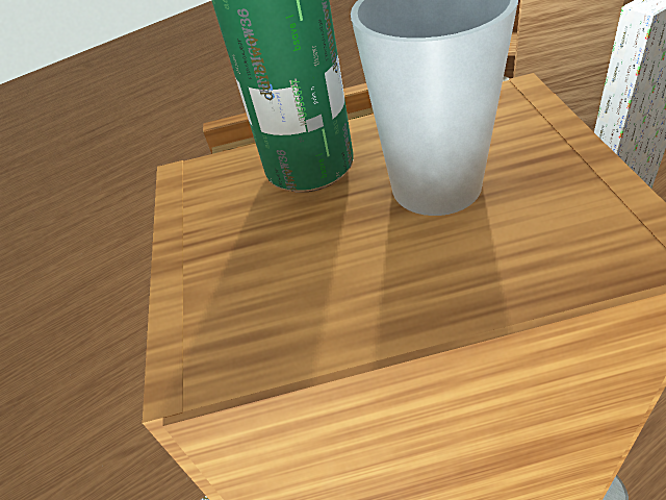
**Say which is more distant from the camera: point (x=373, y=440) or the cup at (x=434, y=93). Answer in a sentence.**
Of point (x=373, y=440) and the cup at (x=434, y=93), the more distant from the viewpoint is point (x=373, y=440).

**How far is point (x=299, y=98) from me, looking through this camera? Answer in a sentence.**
The range from the camera to point (x=299, y=98) is 0.259m.

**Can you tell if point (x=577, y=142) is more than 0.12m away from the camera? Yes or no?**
Yes.

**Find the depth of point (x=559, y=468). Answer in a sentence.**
In this image, the depth of point (x=559, y=468) is roughly 0.340m.

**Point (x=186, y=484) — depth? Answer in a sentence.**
Point (x=186, y=484) lies at roughly 1.679m from the camera.

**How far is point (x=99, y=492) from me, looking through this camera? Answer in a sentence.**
Point (x=99, y=492) is at a depth of 1.707m.

